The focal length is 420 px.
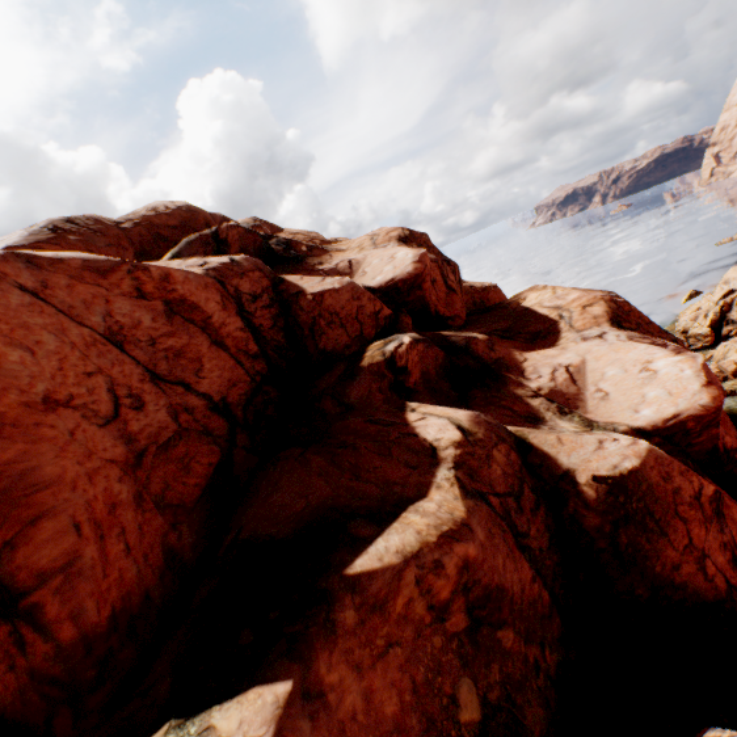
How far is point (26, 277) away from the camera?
13663 millimetres

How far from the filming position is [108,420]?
12834mm

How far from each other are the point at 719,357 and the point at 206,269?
45.1m

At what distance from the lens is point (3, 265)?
1325 cm

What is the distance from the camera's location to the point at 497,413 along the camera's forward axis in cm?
1830

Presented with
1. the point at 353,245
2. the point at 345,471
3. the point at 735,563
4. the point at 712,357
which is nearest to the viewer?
the point at 345,471

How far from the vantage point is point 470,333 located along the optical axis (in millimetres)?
23564

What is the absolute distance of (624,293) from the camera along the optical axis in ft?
241

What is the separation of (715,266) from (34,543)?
8654 cm

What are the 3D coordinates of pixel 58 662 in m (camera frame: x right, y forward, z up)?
(-6.26, 8.10, -5.94)

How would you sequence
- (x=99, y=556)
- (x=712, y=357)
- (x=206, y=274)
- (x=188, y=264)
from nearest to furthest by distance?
1. (x=99, y=556)
2. (x=206, y=274)
3. (x=188, y=264)
4. (x=712, y=357)

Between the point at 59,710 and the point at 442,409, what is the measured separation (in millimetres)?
13403

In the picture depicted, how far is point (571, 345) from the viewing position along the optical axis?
2236 cm

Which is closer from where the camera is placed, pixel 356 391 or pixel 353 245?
pixel 356 391

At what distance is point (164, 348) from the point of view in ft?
54.8

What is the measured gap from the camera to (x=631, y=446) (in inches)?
585

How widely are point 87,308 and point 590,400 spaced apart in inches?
823

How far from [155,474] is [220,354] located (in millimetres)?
7046

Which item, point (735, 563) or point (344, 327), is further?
point (344, 327)

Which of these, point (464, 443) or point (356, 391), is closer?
point (464, 443)

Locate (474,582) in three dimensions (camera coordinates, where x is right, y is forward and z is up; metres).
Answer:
(2.47, 9.68, -5.04)

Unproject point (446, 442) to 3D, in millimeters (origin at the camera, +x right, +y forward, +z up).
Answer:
(2673, 14366, -2565)

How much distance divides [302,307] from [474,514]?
1478 centimetres
